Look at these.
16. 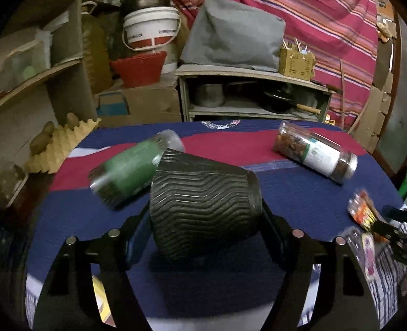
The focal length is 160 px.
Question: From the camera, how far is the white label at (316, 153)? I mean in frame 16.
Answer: 203 mm

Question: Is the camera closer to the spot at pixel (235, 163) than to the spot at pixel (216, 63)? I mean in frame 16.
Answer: yes

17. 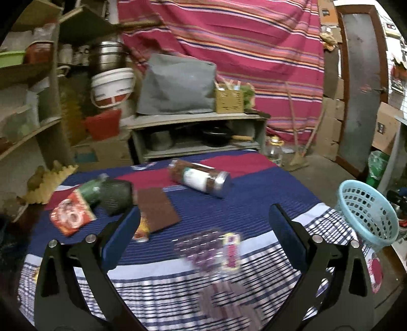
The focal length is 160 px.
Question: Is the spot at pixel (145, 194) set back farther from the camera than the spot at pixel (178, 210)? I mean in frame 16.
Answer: yes

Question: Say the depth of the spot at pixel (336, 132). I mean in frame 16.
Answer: 305 mm

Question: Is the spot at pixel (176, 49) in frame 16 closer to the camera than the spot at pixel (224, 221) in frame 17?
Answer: no

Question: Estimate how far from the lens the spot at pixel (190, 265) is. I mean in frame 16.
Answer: 141 mm

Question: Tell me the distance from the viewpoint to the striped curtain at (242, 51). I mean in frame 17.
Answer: 959 mm

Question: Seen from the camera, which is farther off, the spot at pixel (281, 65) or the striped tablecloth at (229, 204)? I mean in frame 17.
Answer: the spot at pixel (281, 65)

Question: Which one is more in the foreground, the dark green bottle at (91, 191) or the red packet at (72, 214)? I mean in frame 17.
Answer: the red packet

